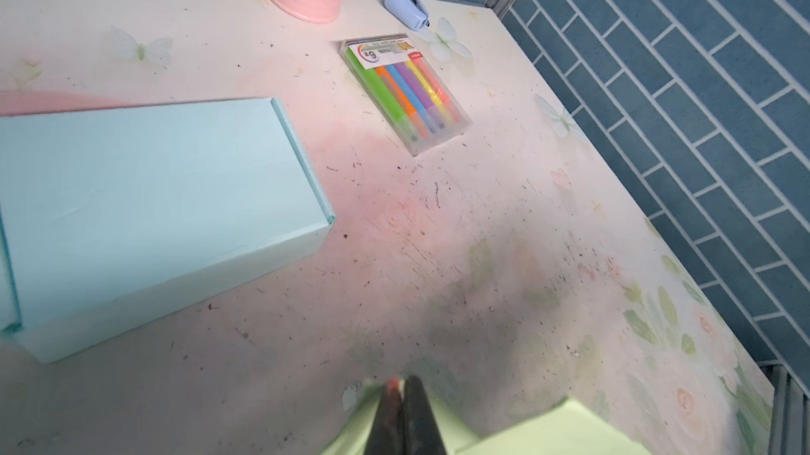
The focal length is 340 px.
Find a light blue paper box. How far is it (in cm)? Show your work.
Location: (134, 210)
Endpoints: (132, 107), (171, 311)
Size in the image = sqrt((171 - 132)^2 + (311 - 107)^2) = 208 px
Actual size: about 11.2 cm
Depth = focal length * actual size / size in the image = 340 * 11.2 / 208 = 18.3 cm
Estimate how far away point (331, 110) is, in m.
0.335
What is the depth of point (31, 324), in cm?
13.9
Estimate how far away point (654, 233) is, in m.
0.537
